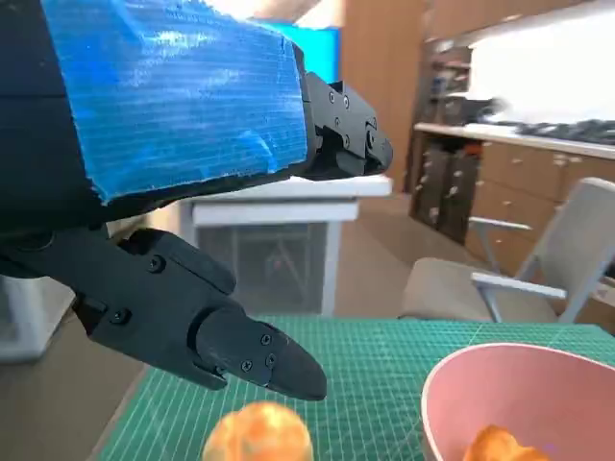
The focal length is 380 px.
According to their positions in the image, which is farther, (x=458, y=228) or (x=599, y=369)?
(x=458, y=228)

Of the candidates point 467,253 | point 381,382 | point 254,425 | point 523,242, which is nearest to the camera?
point 254,425

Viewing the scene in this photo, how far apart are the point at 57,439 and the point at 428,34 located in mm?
3721

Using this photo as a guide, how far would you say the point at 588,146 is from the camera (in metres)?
1.913

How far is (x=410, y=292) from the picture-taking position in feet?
3.948

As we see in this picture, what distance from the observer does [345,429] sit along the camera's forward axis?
32.7 cm

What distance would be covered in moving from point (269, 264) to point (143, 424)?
1.173m

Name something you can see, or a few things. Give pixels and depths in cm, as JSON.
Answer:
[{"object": "roll", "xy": [258, 434], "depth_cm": 26.0}, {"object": "bowl", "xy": [480, 394], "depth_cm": 29.3}]

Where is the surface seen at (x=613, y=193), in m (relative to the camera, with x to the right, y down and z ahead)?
(0.799, -0.102, 0.971)

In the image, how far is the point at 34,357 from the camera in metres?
1.445

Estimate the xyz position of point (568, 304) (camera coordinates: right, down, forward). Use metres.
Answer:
(0.654, 0.181, 0.932)

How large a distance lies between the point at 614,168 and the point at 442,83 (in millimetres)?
2079

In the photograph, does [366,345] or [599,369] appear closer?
[599,369]

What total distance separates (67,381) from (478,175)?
2.660m

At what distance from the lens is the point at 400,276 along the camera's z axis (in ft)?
7.744

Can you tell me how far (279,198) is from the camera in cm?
114.6

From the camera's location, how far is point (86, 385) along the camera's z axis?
1.342m

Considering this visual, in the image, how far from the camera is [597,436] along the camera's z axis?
0.281m
